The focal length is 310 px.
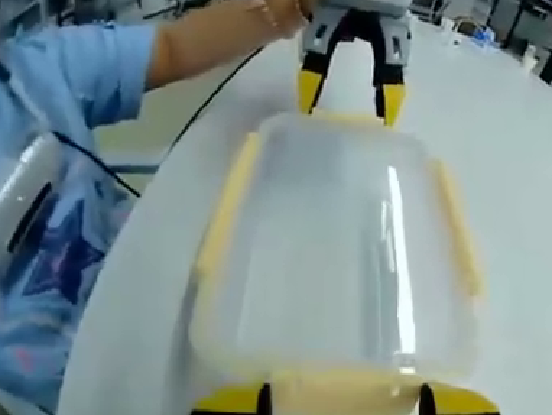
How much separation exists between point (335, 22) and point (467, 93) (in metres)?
0.478

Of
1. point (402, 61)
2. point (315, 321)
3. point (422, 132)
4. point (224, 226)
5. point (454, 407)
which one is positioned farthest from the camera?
point (422, 132)

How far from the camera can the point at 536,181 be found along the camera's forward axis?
1.103 feet

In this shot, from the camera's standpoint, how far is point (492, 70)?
80.4cm

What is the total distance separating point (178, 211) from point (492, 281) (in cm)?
29.7

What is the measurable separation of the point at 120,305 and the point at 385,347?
0.660 ft

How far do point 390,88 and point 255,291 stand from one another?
0.204m

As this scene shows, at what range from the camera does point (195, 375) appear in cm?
17.4

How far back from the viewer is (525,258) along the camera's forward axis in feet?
0.770

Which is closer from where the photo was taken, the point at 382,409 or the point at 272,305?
the point at 382,409

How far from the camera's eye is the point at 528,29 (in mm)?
2656

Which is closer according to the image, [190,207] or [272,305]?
[272,305]

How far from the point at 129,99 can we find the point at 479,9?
21.227 feet

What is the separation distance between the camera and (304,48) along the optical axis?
0.831 feet

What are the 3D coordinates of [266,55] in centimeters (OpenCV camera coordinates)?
(-3.5, -32.6, 59.9)

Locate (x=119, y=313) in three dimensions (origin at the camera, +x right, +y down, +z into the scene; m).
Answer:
(-0.126, 0.074, 0.205)

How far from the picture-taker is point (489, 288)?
0.696 ft

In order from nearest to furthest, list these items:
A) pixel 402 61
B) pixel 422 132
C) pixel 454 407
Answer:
pixel 454 407
pixel 402 61
pixel 422 132

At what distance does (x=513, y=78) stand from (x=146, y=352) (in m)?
1.271

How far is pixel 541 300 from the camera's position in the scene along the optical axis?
0.199m

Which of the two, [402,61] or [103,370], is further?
[402,61]

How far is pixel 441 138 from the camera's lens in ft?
1.265

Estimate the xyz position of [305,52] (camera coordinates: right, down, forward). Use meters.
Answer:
(0.020, -0.142, 0.253)
